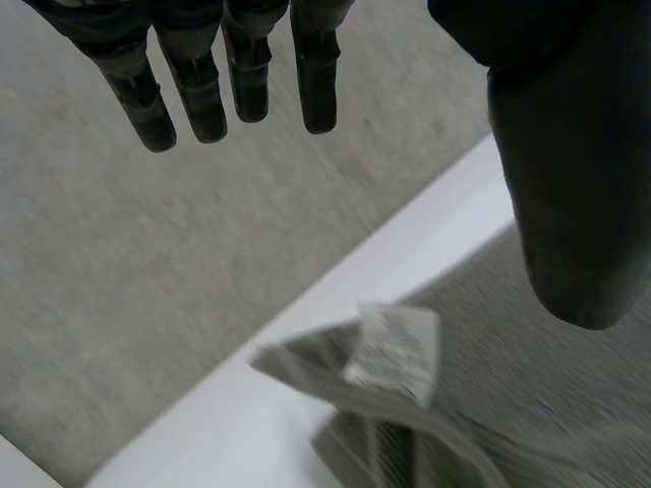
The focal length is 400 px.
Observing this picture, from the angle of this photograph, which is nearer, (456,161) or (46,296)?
(46,296)

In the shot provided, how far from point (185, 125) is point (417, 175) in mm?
382

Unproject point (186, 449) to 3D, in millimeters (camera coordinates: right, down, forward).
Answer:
(-153, 222, 435)

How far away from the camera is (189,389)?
1.898ft

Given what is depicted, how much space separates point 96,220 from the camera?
1.739 feet

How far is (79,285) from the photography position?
52.7 cm

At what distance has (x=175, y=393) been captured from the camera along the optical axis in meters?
0.574

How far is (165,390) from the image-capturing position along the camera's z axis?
22.44 inches

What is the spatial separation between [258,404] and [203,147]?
35.9cm

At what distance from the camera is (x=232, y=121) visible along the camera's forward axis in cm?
58.3

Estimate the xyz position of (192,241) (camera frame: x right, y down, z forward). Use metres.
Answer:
(-0.192, -0.009, 0.573)

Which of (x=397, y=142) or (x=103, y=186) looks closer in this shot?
(x=103, y=186)

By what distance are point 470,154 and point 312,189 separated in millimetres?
296

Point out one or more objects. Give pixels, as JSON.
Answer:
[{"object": "label", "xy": [397, 351]}]

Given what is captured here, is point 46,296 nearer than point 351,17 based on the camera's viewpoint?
Yes

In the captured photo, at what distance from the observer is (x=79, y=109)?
518 millimetres

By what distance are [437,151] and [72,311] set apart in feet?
2.023

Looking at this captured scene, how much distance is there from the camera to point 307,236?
63.1cm
